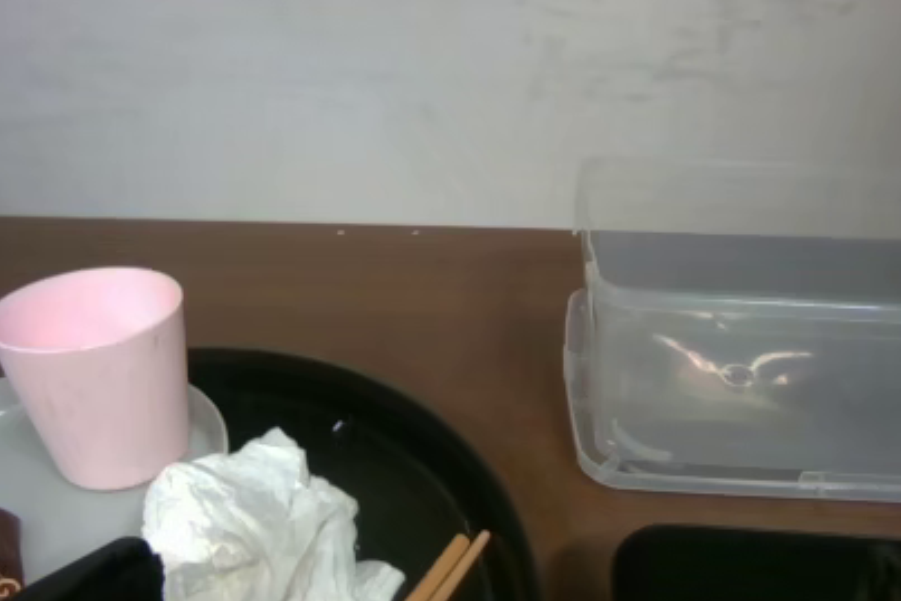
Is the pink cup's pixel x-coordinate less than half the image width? yes
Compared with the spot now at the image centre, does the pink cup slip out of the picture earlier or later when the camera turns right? earlier
